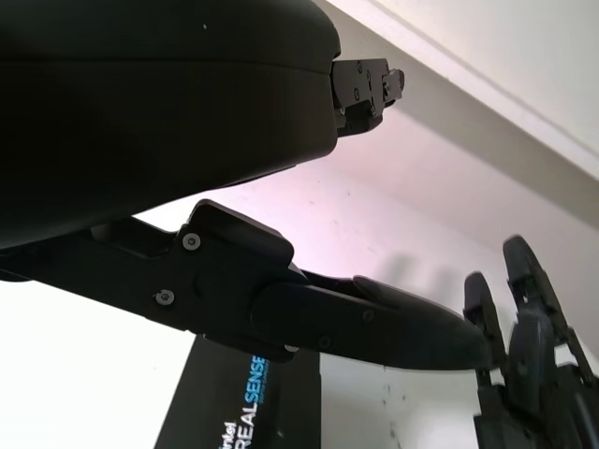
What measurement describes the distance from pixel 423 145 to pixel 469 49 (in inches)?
5.20

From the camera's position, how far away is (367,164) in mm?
537

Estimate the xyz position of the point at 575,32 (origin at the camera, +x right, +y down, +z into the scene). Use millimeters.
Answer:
(311, -214, 411)

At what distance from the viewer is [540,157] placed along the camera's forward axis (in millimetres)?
518

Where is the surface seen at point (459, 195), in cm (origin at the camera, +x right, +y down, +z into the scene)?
(25.0, -4.0, 57.1)

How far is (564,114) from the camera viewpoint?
0.468 meters

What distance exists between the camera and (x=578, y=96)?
0.452m

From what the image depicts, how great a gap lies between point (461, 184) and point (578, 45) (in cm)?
21.4

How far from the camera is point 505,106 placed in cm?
42.9

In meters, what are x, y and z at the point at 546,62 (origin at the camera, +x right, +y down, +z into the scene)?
(0.293, -0.189, 0.431)

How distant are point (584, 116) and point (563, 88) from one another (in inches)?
2.15

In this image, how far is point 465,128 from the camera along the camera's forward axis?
49.4 centimetres

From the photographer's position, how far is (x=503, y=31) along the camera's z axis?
0.416m

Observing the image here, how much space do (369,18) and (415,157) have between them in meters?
0.223

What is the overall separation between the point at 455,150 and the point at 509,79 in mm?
108

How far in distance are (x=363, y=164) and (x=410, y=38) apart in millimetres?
194

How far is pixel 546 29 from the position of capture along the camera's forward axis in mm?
411

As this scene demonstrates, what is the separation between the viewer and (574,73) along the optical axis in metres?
0.436
